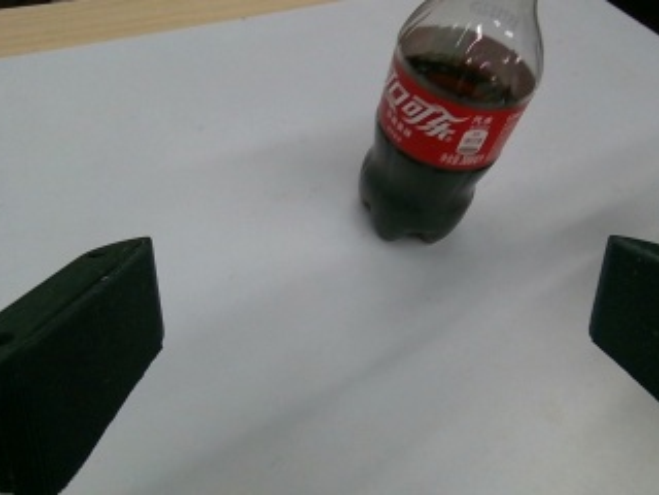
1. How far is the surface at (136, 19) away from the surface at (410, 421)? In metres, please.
0.374 m
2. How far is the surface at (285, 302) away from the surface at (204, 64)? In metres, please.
0.198 m
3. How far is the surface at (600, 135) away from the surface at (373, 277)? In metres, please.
0.234 m
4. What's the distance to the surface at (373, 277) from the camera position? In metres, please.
0.238 m
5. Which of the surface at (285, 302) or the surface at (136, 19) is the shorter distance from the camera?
the surface at (285, 302)
